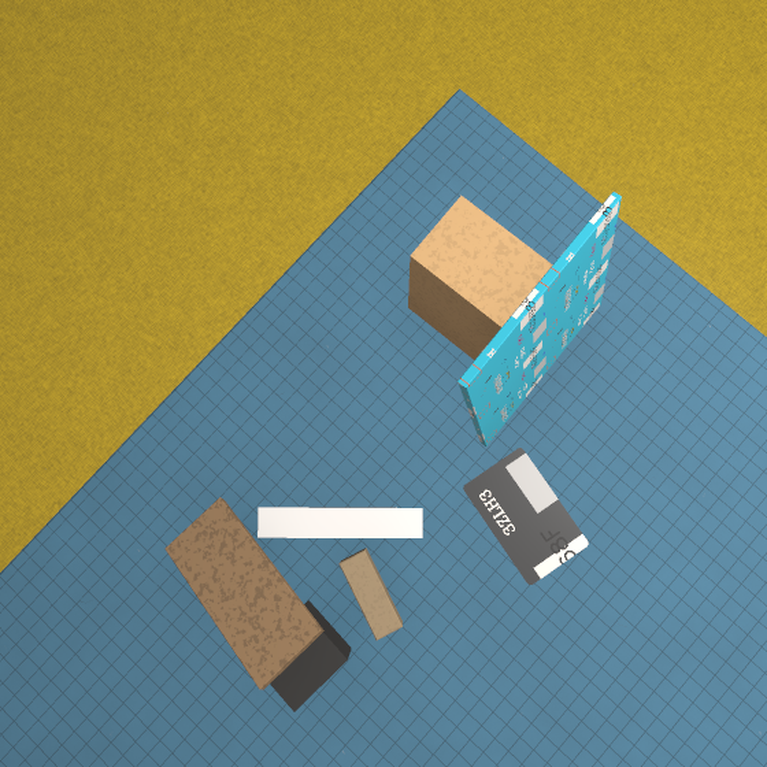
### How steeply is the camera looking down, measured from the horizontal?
About 81°.

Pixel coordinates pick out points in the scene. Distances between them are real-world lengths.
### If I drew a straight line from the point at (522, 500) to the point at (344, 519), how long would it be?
About 13 cm.

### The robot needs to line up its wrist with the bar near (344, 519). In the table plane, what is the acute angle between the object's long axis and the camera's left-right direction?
About 0°.

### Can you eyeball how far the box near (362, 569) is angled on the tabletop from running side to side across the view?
About 63°.

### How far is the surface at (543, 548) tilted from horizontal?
About 0°.

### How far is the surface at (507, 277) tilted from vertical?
About 90°.

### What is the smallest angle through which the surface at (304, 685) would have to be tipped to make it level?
About 0°.

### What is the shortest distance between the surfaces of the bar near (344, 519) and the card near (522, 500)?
About 3 cm.

